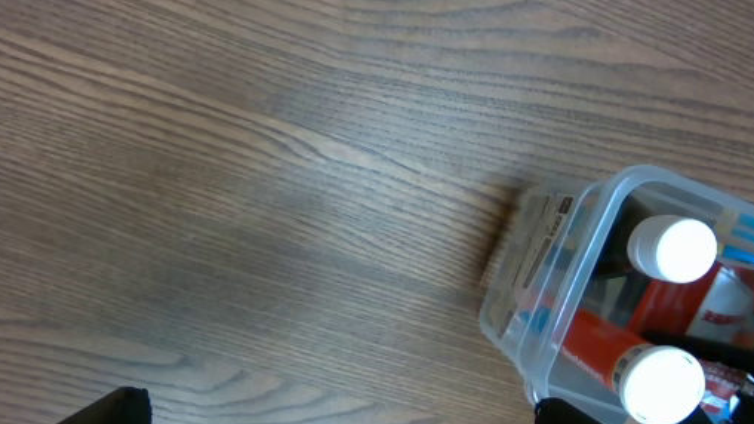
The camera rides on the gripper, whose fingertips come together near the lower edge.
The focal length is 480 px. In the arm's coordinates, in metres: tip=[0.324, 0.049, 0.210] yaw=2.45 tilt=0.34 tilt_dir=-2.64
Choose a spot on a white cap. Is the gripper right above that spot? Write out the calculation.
White cap: pixel (671, 242)
Going straight down, the gripper lands at: (293, 249)
Offset right in the picture ≈ 0.162 m
Offset up in the picture ≈ 0.020 m
Picture right, in the arm's axes = (cos(yaw), sin(yaw)) = (cos(2.45), sin(2.45)) = (-0.770, 0.638)
Picture up, in the arm's axes = (-sin(yaw), cos(yaw)) = (-0.638, -0.770)
Move = offset right * picture right + offset up * picture up = 0.162 * (-0.770, 0.638) + 0.020 * (-0.638, -0.770) = (-0.138, 0.088) m
Goal = tip + move = (0.324, 0.049) + (-0.138, 0.088) = (0.186, 0.137) m
Length of the move = sqrt((-0.138)^2 + 0.088^2) = 0.164 m
Lined up (within 0.02 m)? 0.164 >= 0.02, so no
